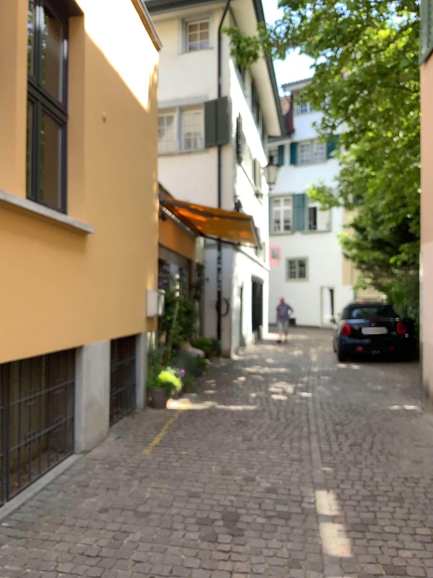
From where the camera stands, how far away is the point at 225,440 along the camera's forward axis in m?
4.89

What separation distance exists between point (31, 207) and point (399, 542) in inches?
127

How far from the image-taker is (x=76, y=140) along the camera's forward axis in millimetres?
4527

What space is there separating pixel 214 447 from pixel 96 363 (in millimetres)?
1389

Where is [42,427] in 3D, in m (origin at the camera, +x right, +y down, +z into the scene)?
(-1.42, 1.13, 3.94)

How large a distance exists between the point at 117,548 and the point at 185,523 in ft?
1.57

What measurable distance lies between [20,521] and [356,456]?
2857 millimetres

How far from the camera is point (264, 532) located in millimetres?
3004

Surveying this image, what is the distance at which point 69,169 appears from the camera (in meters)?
4.47

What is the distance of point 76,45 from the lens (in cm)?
452

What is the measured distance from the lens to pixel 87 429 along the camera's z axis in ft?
14.9

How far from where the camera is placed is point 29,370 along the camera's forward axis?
143 inches

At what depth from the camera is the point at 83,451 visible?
4434 mm

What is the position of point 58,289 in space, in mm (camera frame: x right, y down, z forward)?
(-1288, 14, 3939)

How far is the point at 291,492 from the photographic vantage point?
142 inches

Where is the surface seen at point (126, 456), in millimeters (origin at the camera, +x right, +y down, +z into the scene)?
(-814, 1505, 4336)
